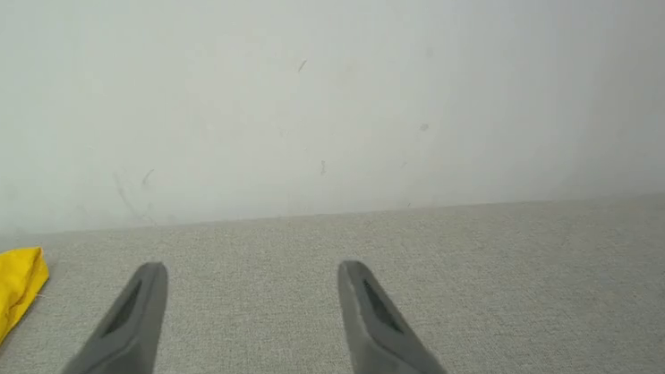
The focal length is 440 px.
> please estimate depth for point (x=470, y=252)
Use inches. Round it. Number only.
15
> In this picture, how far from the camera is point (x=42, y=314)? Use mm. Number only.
296
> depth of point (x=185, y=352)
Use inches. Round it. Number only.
11
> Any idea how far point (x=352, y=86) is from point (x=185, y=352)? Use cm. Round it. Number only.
36
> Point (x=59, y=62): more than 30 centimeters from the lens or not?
yes
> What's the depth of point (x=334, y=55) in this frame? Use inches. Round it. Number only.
20
